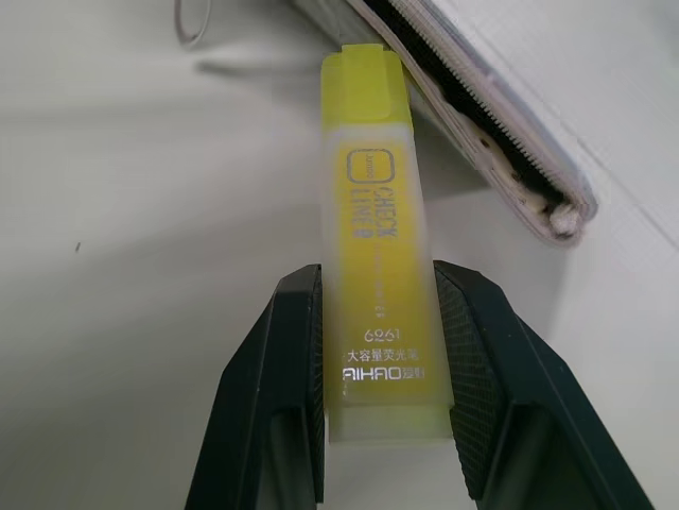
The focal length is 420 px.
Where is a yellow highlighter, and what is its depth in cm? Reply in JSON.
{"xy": [385, 361], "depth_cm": 7.7}
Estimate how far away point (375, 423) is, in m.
0.075
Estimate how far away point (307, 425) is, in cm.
6.0
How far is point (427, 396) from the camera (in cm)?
7.5
